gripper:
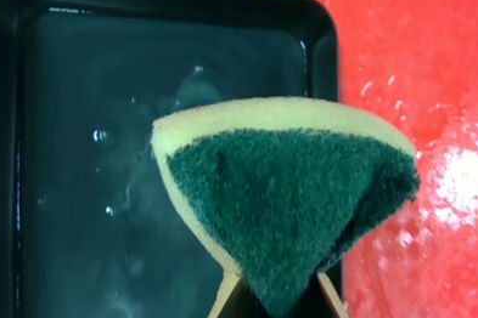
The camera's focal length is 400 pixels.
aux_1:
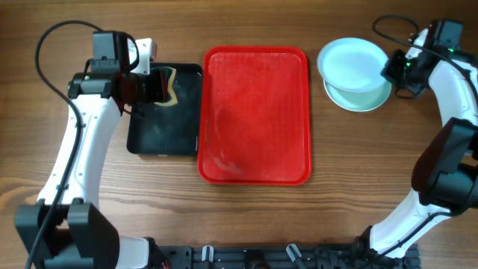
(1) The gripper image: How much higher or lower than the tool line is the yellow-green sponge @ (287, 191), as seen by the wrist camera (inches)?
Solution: up by 1.2
